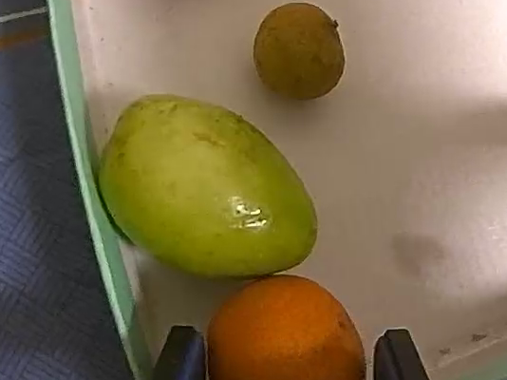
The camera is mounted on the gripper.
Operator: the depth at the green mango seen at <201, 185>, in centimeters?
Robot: Approximately 11.9 centimeters.
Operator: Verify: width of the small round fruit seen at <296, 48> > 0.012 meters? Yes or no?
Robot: Yes.
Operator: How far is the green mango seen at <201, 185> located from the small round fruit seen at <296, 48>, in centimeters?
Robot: Approximately 4.9 centimeters.
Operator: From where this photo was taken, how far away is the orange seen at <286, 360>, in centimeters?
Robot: Approximately 11.1 centimeters.
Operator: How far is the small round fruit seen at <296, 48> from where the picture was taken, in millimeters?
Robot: Approximately 146 millimeters.
